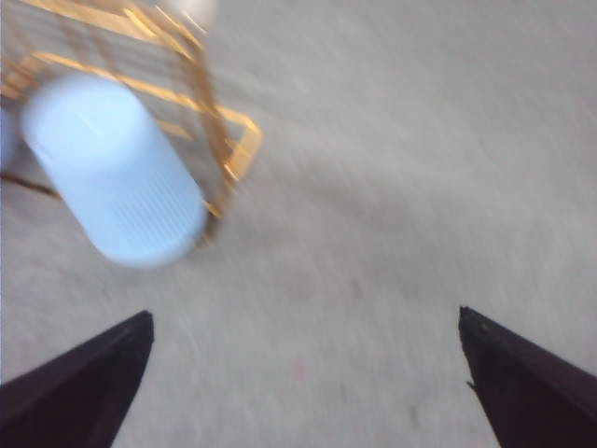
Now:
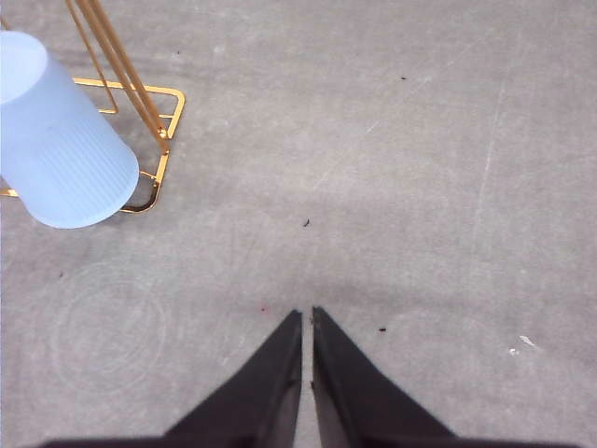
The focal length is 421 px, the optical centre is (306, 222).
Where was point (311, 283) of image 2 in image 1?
[348, 352]
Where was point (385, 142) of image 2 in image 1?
[450, 215]
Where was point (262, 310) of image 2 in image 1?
[296, 367]
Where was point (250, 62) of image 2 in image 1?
[327, 102]
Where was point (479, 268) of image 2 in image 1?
hidden
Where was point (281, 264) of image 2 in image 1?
[321, 325]
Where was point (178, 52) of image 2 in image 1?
[258, 78]
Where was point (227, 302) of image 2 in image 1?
[261, 354]
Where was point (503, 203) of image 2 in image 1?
[561, 307]
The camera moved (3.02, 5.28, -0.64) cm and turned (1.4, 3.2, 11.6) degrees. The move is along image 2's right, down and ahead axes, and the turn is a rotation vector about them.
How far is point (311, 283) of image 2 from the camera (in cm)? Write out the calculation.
Match in image 1: (348, 352)
Lens distortion: small
Corrected for the turn = (348, 352) rotated by (-1.4, -3.2, -11.6) degrees = (351, 354)
Parallax in y = 354 - 283 = 71 px
Pixels from centre = 354 - 222 = 132 px
Depth = (focal length × move down - pixels from centre × move ahead) / parallax = (421 × 5.28 - 132 × (-0.64)) / 71 = (2222.88 - (-84.48)) / 71 = 2307.36 / 71 = 32.5 cm
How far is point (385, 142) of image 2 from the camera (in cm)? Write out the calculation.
Match in image 1: (450, 215)
Lens distortion: small
Corrected for the turn = (450, 215) rotated by (-1.4, -3.2, -11.6) degrees = (421, 199)
Parallax in y = 199 - 142 = 57 px
Pixels from centre = 199 - 222 = -23 px
Depth = (focal length × move down - pixels from centre × move ahead) / parallax = (421 × 5.28 - (-23) × (-0.64)) / 57 = (2222.88 - 14.72) / 57 = 2208.16 / 57 = 38.7 cm
